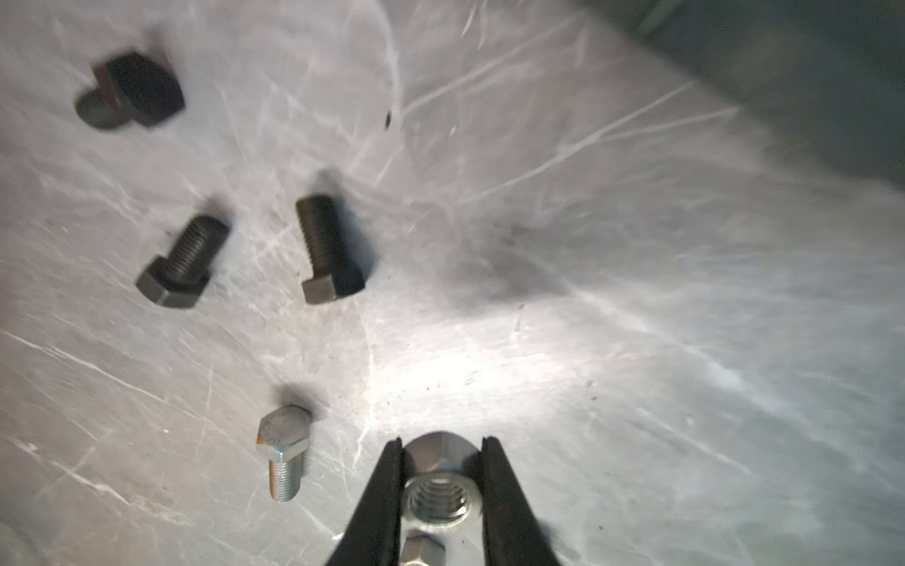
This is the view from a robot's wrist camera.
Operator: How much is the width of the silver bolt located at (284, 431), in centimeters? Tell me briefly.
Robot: I'd put it at 2.1 cm.
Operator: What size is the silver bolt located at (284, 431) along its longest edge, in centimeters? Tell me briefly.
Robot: 4.9 cm.
